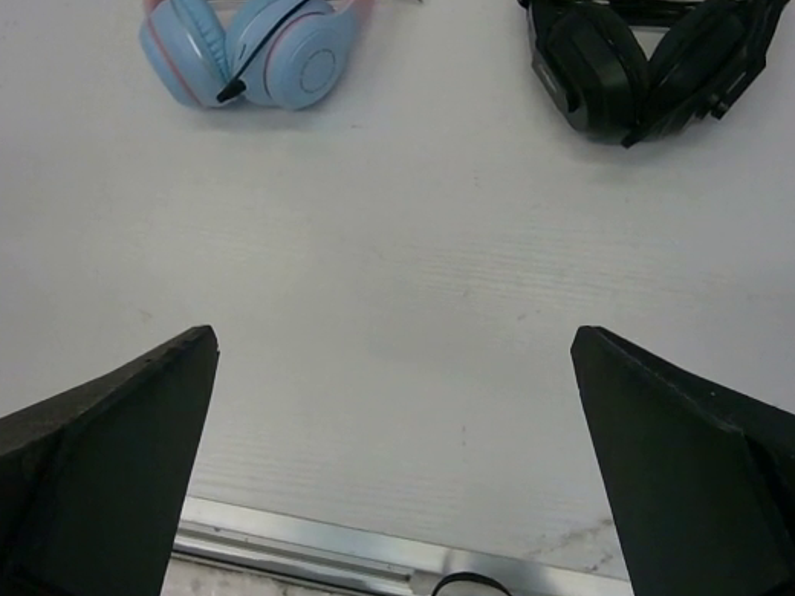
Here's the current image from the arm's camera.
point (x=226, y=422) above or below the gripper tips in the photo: below
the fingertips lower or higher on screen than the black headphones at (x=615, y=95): lower
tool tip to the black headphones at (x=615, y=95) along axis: 21.4 centimeters
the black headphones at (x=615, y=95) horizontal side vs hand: right
